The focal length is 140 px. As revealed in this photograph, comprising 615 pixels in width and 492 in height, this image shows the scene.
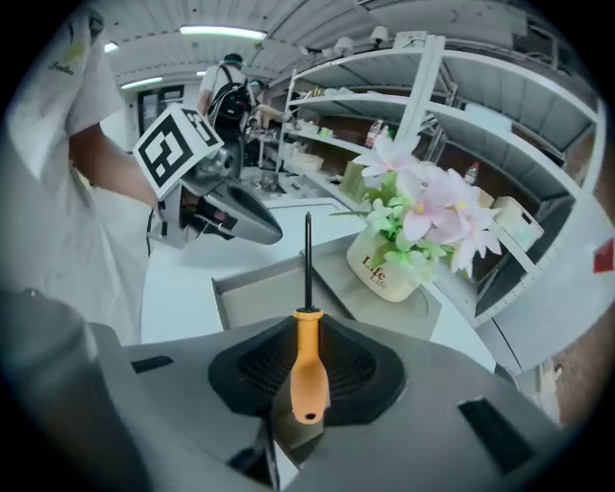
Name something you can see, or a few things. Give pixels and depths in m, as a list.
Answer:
- orange-handled screwdriver (305, 370): 0.097 m
- grey open drawer (258, 294): 0.210 m

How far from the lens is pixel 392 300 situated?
188 mm

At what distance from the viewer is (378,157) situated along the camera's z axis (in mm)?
128

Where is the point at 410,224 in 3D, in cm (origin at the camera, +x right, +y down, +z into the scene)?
(8.0, -1.7, 9.9)

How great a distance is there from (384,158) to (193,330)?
30.8 cm

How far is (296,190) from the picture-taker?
1.696 meters

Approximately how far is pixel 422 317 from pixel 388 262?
122 mm

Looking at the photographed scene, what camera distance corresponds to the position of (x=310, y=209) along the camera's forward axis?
477 mm

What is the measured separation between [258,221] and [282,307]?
12.8 centimetres

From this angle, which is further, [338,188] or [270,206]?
[338,188]

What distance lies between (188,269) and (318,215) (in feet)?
1.202

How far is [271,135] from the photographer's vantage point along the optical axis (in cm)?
299.2

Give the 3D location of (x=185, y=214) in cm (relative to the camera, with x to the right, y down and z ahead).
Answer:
(-14.5, -3.7, 13.9)

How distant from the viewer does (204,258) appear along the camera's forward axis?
0.784 feet

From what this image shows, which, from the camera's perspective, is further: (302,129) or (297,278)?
(302,129)

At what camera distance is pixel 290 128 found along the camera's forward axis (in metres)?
1.740

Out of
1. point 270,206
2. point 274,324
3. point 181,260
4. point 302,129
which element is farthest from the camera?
point 302,129

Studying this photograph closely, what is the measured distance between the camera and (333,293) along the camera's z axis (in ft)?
0.630
